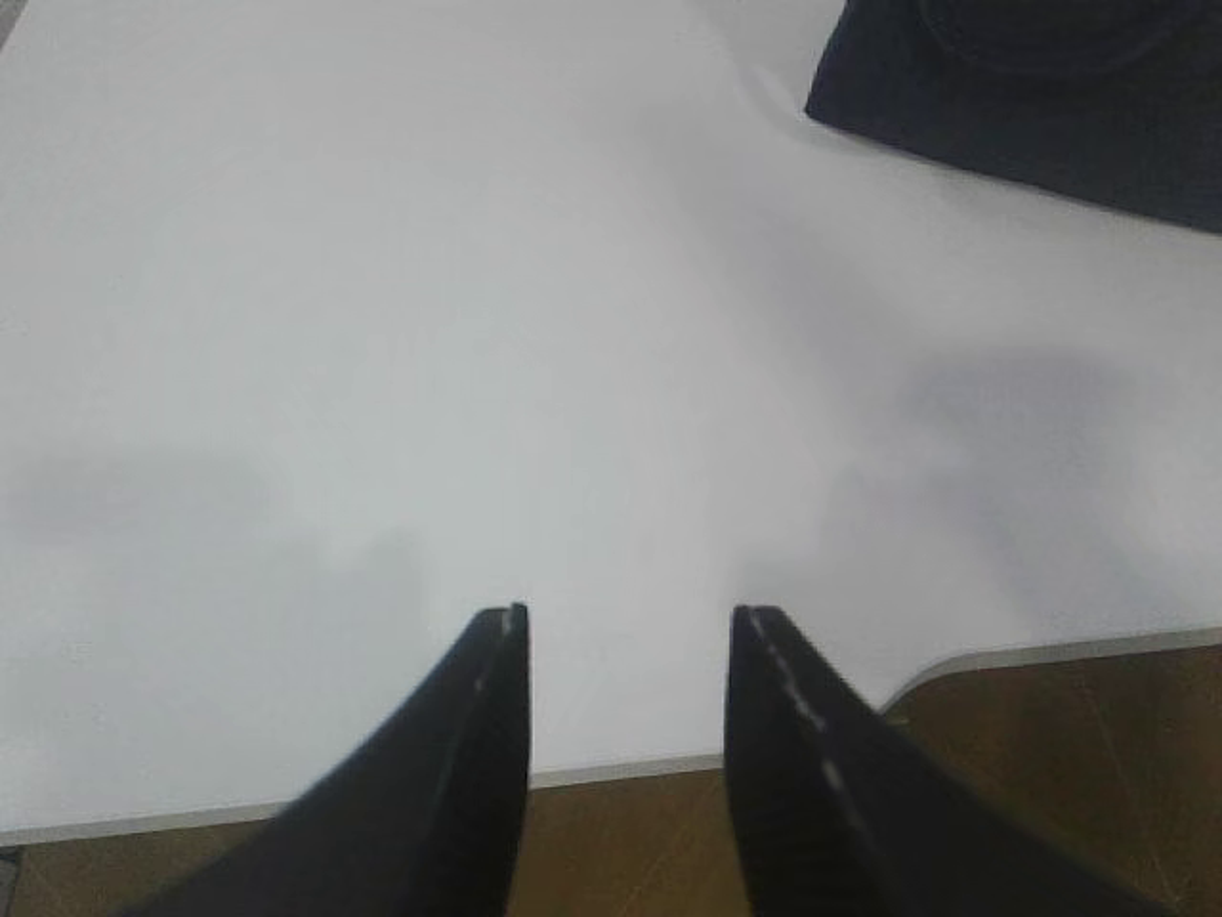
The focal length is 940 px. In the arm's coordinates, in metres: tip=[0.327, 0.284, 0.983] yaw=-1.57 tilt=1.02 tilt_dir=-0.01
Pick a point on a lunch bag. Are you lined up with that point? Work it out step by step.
Lunch bag: at (1033, 94)
Where the gripper would land if lowered straight down: below the image
Error right in the image ≈ 0.186 m
Error up in the image ≈ 0.331 m
Image right, in the arm's axes = (cos(yaw), sin(yaw)) = (cos(-1.57), sin(-1.57)) = (0.001, -1.000)
Image up, in the arm's axes = (-sin(yaw), cos(yaw)) = (1.000, 0.001)
Move = error right × image right + error up × image up = 0.186 × (0.001, -1.000) + 0.331 × (1.000, 0.001) = (0.331, -0.186) m
Target = tip + move = (0.327, 0.284) + (0.331, -0.186) = (0.658, 0.098) m
Distance to move = √(0.331² + (-0.186)²) = 0.380 m
Lined up (within 0.02 m)? 0.380 ≥ 0.02, so no
